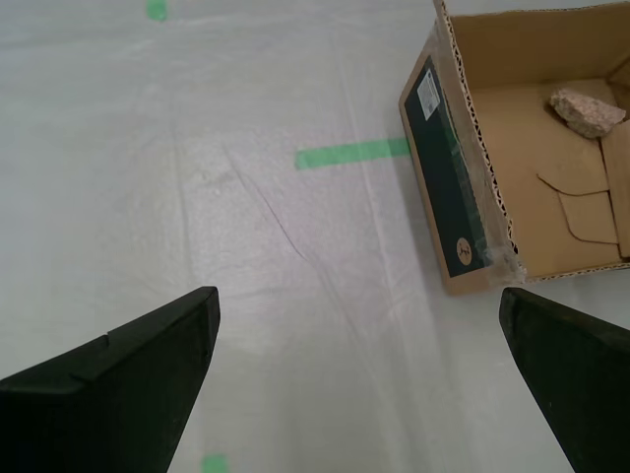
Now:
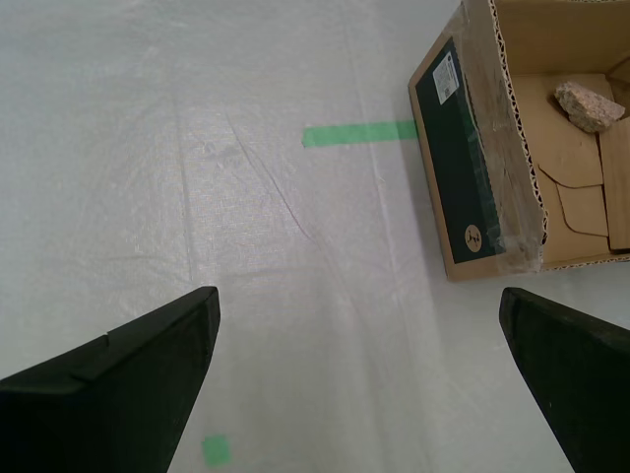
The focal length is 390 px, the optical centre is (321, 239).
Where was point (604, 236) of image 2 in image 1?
[614, 244]
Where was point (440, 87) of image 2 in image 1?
[424, 103]
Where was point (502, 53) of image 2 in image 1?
[460, 67]
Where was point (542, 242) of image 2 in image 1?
[515, 252]
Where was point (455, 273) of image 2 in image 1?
[451, 287]
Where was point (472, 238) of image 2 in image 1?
[463, 252]
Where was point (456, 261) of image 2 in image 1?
[451, 275]
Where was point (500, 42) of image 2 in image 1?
[457, 57]
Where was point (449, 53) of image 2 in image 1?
[429, 70]
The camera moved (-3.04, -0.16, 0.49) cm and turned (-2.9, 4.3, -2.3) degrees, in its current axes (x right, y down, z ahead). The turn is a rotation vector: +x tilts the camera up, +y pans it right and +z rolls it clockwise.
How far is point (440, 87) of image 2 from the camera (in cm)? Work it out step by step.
Match in image 1: (424, 103)
Lens distortion: small
Corrected for the turn = (424, 103) rotated by (2.9, -4.3, 2.3) degrees = (401, 87)
Disparity in x = 401 - 440 = -39 px
Pixels from centre = 401 - 321 = 80 px
Depth = (focal length * move right - pixels from centre * move ahead) / disparity = (390 * (-3.04) - 80 * 0.49) / (-39) = (-1185.6 - 39.2) / (-39) = -1224.8 / (-39) = 31.4 cm
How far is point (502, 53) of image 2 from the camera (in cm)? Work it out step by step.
Match in image 1: (460, 67)
Lens distortion: small
Corrected for the turn = (460, 67) rotated by (2.9, -4.3, 2.3) degrees = (438, 53)
Disparity in x = 438 - 502 = -64 px
Pixels from centre = 438 - 321 = 117 px
Depth = (focal length * move right - pixels from centre * move ahead) / disparity = (390 * (-3.04) - 117 * 0.49) / (-64) = (-1185.6 - 57.33) / (-64) = -1242.93 / (-64) = 19.4 cm
